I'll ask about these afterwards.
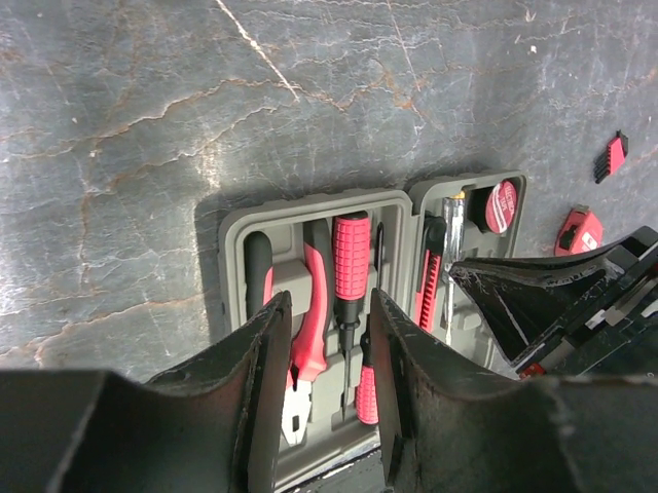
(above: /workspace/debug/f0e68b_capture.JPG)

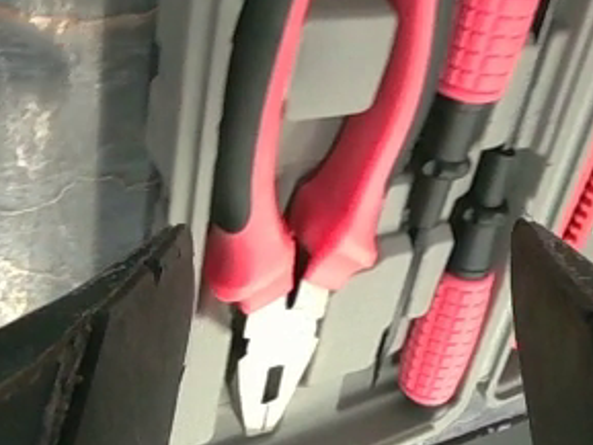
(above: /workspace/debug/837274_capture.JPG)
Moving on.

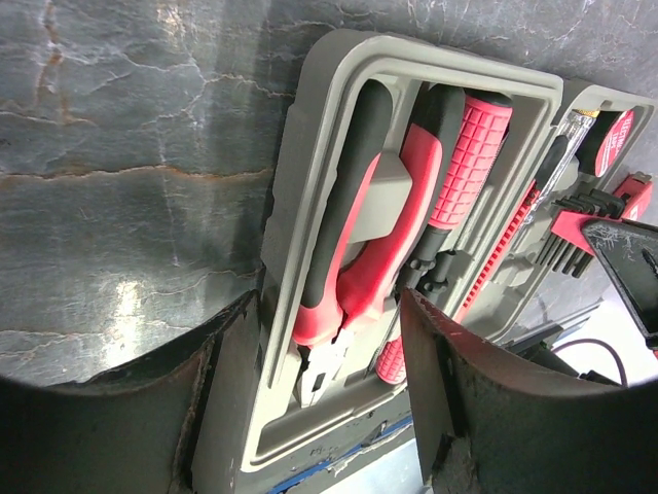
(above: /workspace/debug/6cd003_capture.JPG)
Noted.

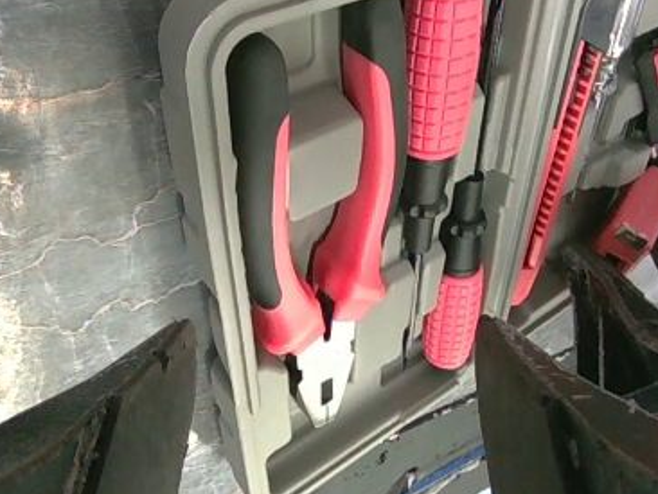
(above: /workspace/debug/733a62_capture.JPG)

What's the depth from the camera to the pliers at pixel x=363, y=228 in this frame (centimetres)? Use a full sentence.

In camera coordinates, the pliers at pixel x=363, y=228 have a depth of 20.5 centimetres.

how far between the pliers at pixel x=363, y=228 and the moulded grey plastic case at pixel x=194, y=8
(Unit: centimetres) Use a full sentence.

The Euclidean distance from the pliers at pixel x=363, y=228 to the moulded grey plastic case at pixel x=194, y=8 measures 8.7 centimetres.

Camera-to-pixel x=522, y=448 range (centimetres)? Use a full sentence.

Pixel x=522, y=448 lies at roughly 10.9 centimetres from the camera.

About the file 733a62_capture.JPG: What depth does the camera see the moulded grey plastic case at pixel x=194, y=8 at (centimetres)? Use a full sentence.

The distance between the camera and the moulded grey plastic case at pixel x=194, y=8 comes out to 13.6 centimetres.

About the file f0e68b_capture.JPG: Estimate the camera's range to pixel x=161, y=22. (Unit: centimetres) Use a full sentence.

The distance between the camera and pixel x=161, y=22 comes out to 16.8 centimetres.

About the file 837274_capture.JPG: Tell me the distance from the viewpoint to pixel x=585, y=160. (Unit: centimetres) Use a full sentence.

Pixel x=585, y=160 sits 24.2 centimetres from the camera.

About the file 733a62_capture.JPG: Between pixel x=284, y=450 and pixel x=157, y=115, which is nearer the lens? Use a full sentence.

From the camera's viewpoint, the closer of pixel x=157, y=115 and pixel x=284, y=450 is pixel x=157, y=115.

